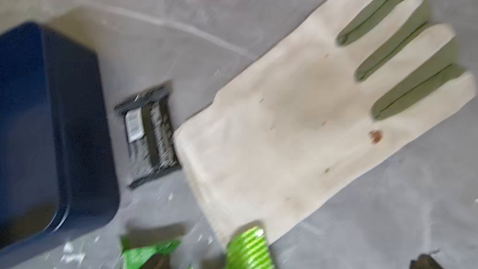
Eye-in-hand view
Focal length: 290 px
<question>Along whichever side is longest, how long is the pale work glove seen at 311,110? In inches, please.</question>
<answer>9.9 inches.</answer>
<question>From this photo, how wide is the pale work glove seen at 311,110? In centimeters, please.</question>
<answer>13.1 centimeters.</answer>
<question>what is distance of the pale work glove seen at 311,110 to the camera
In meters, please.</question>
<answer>0.254 meters.</answer>
